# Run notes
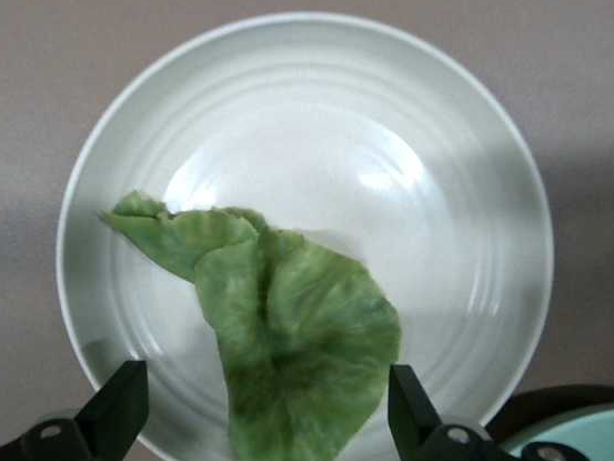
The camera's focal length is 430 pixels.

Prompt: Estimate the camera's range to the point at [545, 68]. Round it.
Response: The depth of the point at [545, 68] is 8 inches.

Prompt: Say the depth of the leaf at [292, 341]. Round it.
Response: The leaf at [292, 341] has a depth from the camera of 7 inches.

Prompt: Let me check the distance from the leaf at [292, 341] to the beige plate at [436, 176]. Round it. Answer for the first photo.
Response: Taking depth into account, the leaf at [292, 341] and the beige plate at [436, 176] are 4 inches apart.

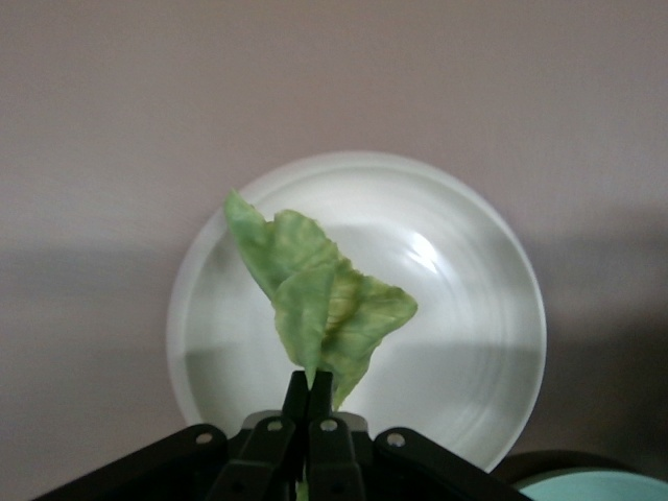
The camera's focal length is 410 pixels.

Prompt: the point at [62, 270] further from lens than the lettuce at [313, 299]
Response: yes

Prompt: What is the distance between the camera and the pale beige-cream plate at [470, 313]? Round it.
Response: In this image, the depth of the pale beige-cream plate at [470, 313] is roughly 9 inches.

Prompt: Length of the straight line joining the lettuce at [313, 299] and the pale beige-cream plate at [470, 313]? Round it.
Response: The distance of the lettuce at [313, 299] from the pale beige-cream plate at [470, 313] is about 5 inches.

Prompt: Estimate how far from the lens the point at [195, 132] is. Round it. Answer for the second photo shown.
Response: The camera is separated from the point at [195, 132] by 9 inches.

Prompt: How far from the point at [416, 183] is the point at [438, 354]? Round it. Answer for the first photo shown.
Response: The 3D distance between the point at [438, 354] and the point at [416, 183] comes to 3 inches.

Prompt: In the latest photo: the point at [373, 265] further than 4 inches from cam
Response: yes

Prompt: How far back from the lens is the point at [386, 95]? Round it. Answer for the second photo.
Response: Seen from the camera, the point at [386, 95] lies at a depth of 9 inches.

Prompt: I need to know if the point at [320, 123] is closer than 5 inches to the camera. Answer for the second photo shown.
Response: no

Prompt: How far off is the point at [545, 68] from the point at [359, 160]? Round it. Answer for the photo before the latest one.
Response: distance from the point at [359, 160] to the point at [545, 68] is roughly 4 inches

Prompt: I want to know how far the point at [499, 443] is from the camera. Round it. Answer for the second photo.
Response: Looking through the camera, the point at [499, 443] is about 9 inches away.

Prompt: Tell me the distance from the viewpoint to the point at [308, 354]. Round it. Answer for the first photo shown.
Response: The point at [308, 354] is at a depth of 7 inches.

